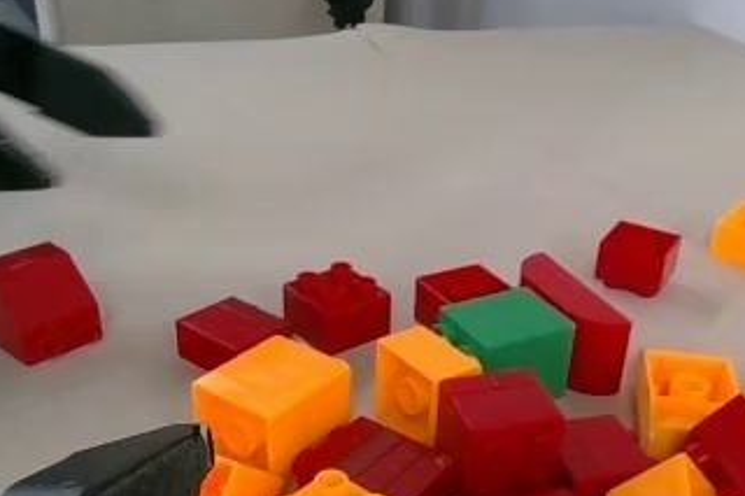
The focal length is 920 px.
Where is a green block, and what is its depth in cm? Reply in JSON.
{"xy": [511, 327], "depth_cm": 31.7}
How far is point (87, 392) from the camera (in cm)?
31.5
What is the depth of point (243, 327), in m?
0.332
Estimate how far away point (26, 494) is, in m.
0.076
